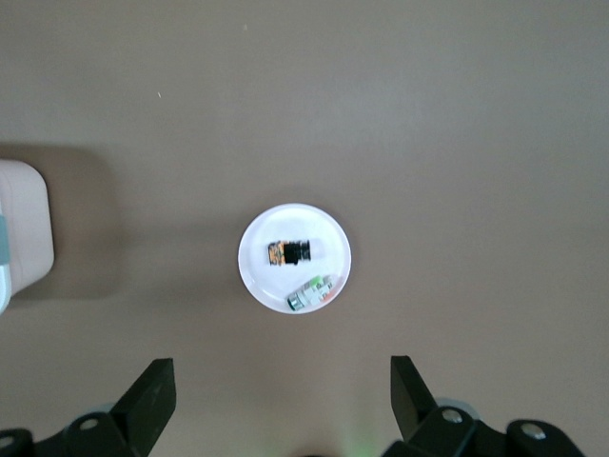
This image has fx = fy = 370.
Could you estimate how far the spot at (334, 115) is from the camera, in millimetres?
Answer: 577 mm
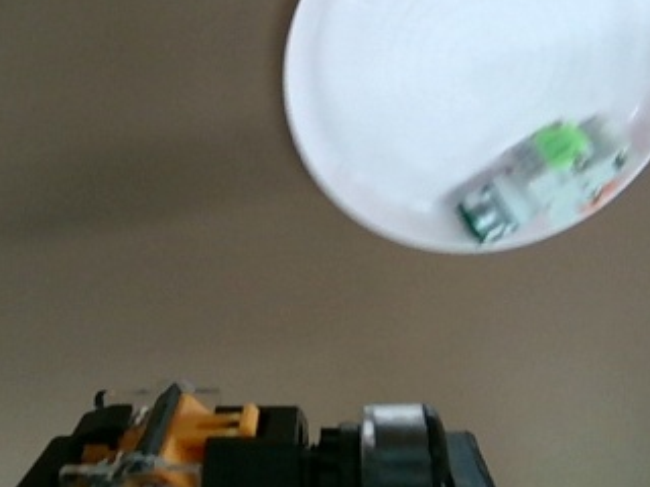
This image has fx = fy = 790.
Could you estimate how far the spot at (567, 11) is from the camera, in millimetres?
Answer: 349 mm
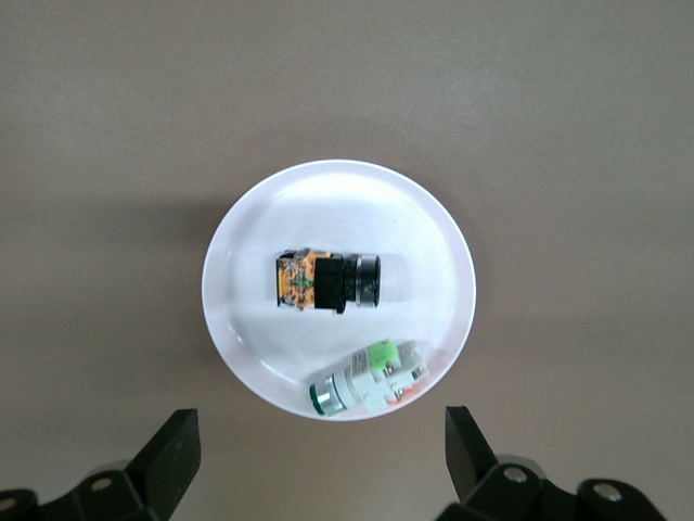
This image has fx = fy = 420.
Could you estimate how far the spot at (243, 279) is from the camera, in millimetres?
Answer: 296 mm
